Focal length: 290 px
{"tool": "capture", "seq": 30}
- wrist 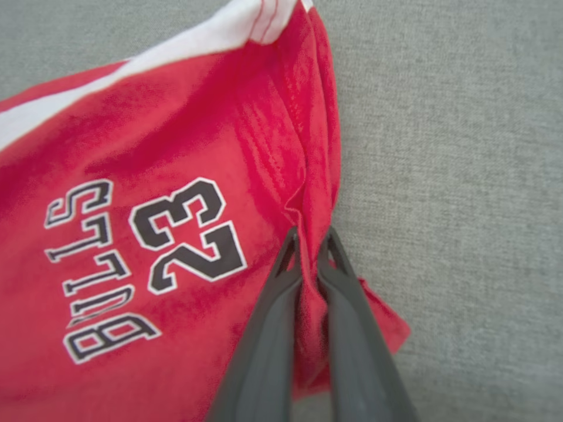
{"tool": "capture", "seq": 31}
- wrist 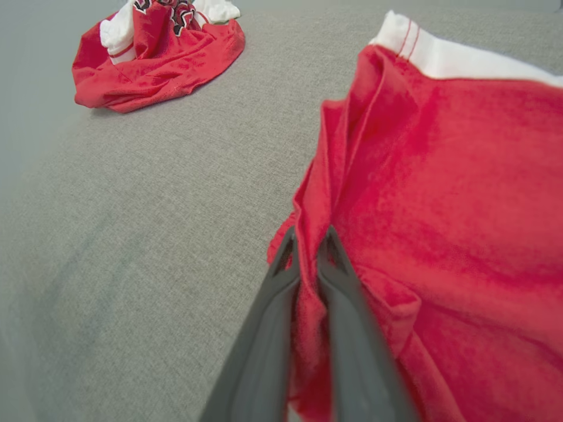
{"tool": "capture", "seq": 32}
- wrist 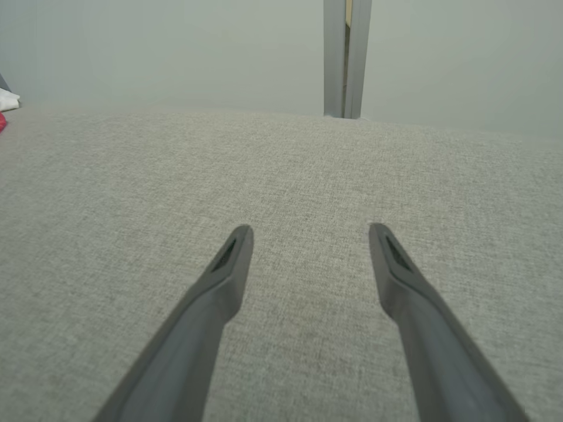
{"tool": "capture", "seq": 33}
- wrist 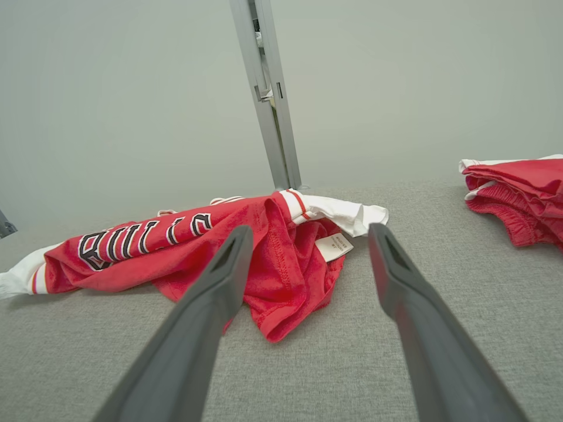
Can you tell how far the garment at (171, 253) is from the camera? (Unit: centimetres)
28.9 cm from the camera.
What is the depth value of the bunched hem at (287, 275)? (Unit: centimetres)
Around 24.3 cm.
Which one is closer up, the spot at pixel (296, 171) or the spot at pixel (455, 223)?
The spot at pixel (455, 223).
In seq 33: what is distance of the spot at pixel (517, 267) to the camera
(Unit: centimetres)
The camera is 23.6 cm from the spot at pixel (517, 267).
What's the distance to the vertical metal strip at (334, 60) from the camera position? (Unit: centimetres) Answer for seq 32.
Roughly 52.4 cm from the viewpoint.
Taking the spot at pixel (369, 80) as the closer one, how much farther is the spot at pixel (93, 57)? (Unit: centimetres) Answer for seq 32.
About 18.7 cm.
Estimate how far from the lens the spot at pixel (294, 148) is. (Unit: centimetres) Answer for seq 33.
Close to 73.5 cm.
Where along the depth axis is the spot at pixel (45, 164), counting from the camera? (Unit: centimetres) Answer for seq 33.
It's roughly 88.9 cm from the lens.
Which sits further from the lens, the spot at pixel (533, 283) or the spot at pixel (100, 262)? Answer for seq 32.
Probably the spot at pixel (100, 262).
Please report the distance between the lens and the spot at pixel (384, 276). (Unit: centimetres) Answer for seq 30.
9.7 cm or so.
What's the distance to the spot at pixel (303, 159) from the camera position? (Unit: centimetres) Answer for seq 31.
About 19.5 cm.
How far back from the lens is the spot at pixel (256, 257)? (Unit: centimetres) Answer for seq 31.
16.9 cm or so.
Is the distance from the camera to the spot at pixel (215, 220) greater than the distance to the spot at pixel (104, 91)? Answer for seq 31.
Nope.
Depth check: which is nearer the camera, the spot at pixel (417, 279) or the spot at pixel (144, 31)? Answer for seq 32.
The spot at pixel (417, 279), by the look of it.
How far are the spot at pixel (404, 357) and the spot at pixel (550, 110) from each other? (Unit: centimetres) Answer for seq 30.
approx 11.2 cm
